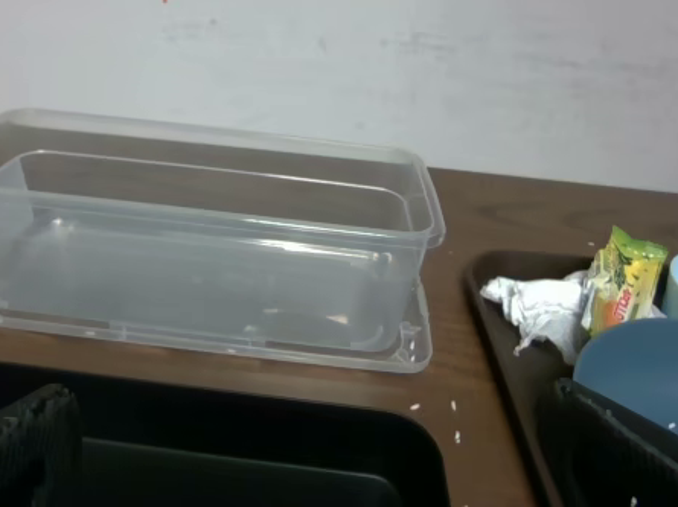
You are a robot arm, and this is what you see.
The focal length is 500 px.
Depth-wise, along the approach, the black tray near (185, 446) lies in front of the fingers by 4 inches.
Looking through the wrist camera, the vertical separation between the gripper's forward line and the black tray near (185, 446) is 6 inches down.
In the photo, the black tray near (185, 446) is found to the left of the gripper.
